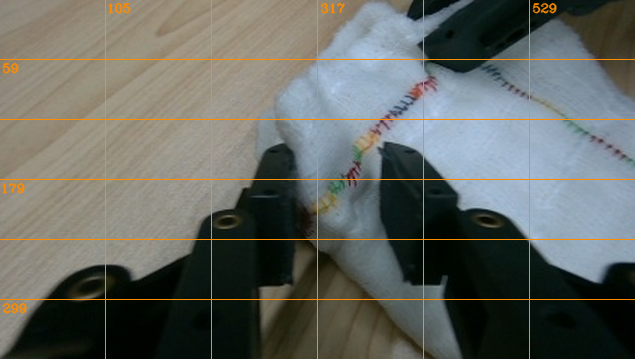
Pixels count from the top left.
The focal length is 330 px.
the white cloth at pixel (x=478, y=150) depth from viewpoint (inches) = 4.0
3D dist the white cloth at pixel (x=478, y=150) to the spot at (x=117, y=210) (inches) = 4.6
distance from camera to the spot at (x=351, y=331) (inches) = 3.8
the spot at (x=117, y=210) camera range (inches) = 4.1
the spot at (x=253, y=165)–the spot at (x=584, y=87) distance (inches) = 5.0
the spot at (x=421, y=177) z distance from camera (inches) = 3.0
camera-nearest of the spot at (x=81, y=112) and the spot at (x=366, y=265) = spot at (x=366, y=265)
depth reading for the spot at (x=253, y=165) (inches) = 4.5
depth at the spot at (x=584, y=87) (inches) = 4.8
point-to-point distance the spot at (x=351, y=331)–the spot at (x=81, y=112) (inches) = 4.7
